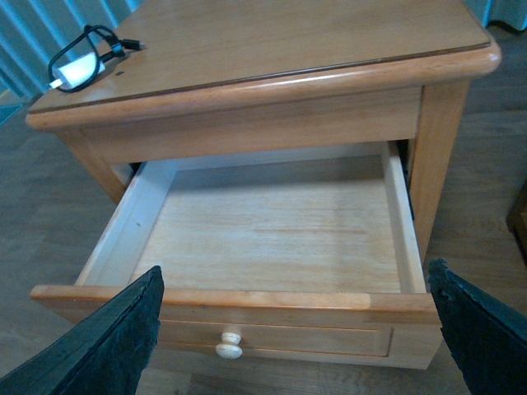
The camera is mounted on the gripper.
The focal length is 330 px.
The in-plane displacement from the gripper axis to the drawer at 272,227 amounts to 0.1 in right and 6.9 in down.
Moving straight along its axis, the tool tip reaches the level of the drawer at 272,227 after 11.0 in.
